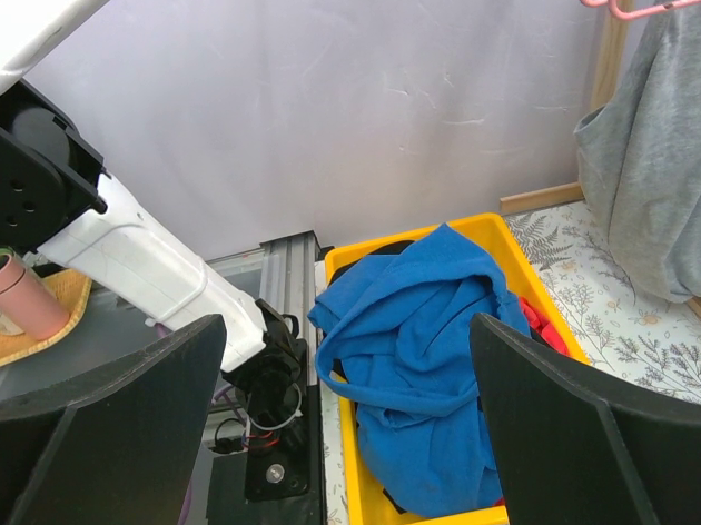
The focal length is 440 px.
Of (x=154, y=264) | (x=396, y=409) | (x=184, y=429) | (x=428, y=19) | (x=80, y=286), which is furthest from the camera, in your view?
(x=80, y=286)

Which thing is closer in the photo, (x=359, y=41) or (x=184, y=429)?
(x=184, y=429)

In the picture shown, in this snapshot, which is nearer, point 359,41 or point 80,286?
point 359,41

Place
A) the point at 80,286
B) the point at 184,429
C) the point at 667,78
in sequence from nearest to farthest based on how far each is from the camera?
1. the point at 184,429
2. the point at 667,78
3. the point at 80,286

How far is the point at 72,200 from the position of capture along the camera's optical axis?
0.881ft

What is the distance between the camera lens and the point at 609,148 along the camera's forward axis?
1.549 feet

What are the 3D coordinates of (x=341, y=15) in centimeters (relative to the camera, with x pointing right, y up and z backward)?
(-1.2, 30.2, -53.3)

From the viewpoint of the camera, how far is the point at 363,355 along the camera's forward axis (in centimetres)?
41.9

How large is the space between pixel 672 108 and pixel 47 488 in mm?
572

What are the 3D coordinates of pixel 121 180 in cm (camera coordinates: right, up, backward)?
(-34.7, 12.4, -66.0)

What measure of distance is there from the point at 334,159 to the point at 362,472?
17.26 inches

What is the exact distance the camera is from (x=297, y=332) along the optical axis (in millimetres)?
564

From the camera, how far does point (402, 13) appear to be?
1.758ft

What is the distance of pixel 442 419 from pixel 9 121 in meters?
0.373

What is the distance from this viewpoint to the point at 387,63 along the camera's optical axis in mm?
575

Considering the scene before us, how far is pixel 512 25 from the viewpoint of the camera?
1.804 ft

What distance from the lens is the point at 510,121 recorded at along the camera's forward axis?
638 millimetres

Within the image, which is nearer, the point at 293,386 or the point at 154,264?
the point at 154,264

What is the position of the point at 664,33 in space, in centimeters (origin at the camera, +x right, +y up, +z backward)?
(30.2, 21.9, -41.9)

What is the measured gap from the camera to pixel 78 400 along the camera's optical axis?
2.93 inches

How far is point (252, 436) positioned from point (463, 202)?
48.4 cm

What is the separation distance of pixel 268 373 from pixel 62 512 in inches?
13.96

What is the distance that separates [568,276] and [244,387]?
43.1 centimetres
